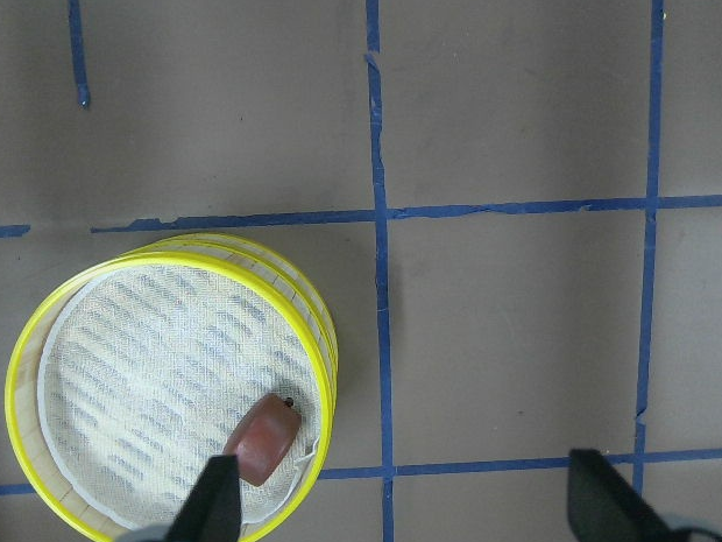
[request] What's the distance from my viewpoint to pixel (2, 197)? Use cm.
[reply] Pixel (2, 197) appears at a camera distance of 45.5 cm.
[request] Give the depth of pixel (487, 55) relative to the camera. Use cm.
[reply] From the look of it, pixel (487, 55) is 44.6 cm from the camera.
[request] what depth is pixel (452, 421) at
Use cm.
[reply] The camera is separated from pixel (452, 421) by 49.7 cm.
